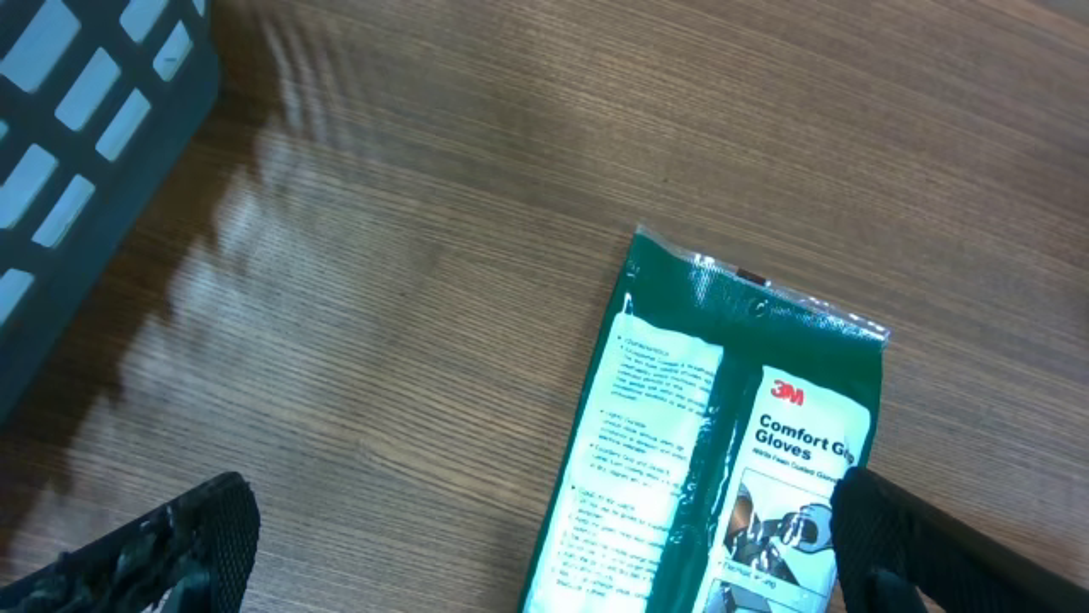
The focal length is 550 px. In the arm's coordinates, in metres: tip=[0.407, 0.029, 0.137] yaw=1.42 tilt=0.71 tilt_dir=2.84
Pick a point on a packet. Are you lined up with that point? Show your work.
Packet: pixel (727, 416)
Spot straight below the gripper: (500, 467)
Error right in the image ~ 0.098 m
Error up in the image ~ 0.022 m
Image right, in the arm's axes = (cos(yaw), sin(yaw)) = (cos(1.42), sin(1.42)) = (0.150, 0.989)
Image up, in the arm's axes = (-sin(yaw), cos(yaw)) = (-0.989, 0.150)
Move = error right * image right + error up * image up = 0.098 * (0.150, 0.989) + 0.022 * (-0.989, 0.150) = (-0.007, 0.100) m
New position = tip + move = (0.407, 0.029) + (-0.007, 0.100) = (0.400, 0.129) m
Length of the move = sqrt((-0.007)**2 + 0.100**2) = 0.100 m
Lined up (within 0.02 m)? 0.100 >= 0.02, so no
